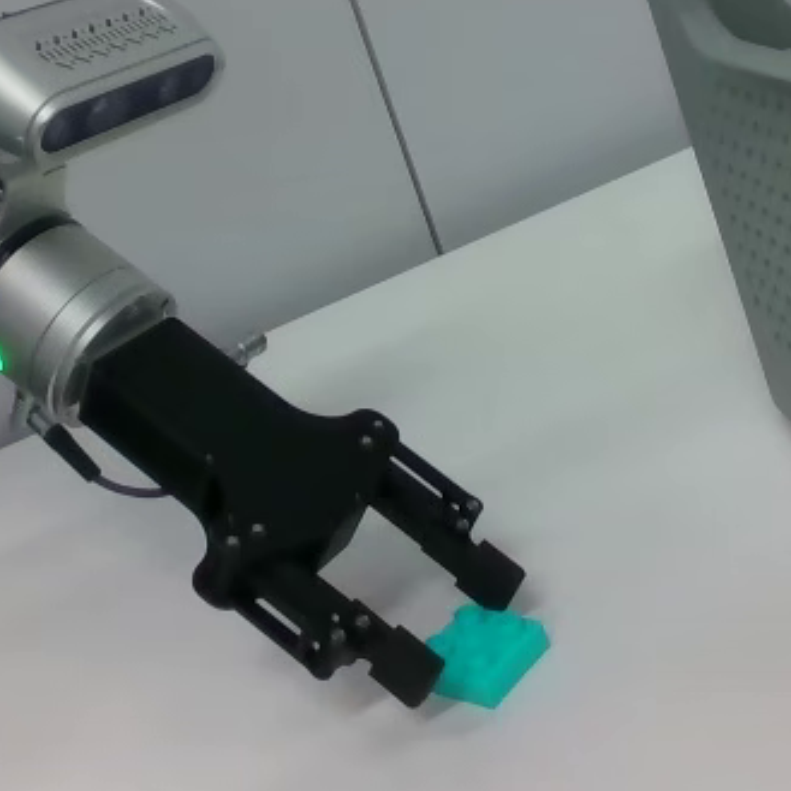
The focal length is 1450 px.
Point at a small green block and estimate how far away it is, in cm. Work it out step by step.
Position in the image: (489, 647)
Endpoints: (443, 694), (515, 614)
Size in the image = sqrt((515 - 443)^2 + (694 - 614)^2) = 108 px
True size ≈ 3.5 cm
Distance = focal length * true size / size in the image = 1450 * 3.5 / 108 = 47.0 cm
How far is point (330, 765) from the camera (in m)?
0.447
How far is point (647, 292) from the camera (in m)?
0.691
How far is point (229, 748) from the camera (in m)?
0.473
